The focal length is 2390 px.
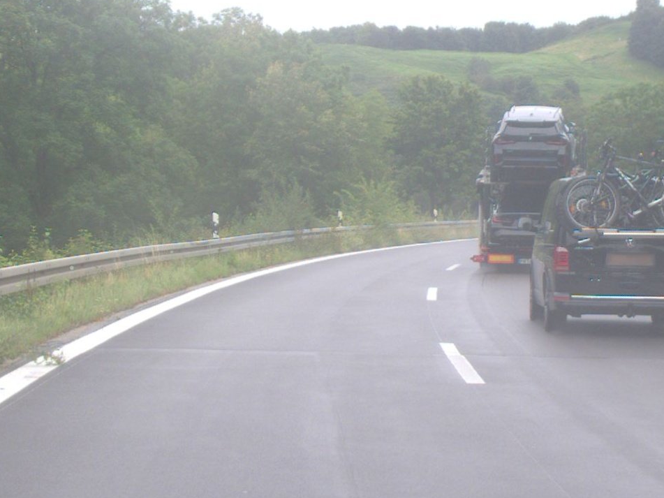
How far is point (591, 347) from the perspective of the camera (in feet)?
88.4

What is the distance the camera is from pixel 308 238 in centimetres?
6463

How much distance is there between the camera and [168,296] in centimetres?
3661

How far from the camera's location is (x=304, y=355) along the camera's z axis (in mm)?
24434

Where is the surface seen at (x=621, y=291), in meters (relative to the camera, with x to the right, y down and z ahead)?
(3.32, 0.48, 27.48)

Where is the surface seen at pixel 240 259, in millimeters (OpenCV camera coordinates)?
(-1951, 225, 51175)

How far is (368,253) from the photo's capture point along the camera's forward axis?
70.9 meters

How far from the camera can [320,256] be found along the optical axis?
63.4 m

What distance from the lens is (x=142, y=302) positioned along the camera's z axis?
33199 millimetres

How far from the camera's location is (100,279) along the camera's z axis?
33.8m

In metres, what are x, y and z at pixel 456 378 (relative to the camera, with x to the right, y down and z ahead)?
(1.11, 1.15, 21.37)

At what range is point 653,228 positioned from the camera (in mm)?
27511

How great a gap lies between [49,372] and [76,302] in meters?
8.08

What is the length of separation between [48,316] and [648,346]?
688cm
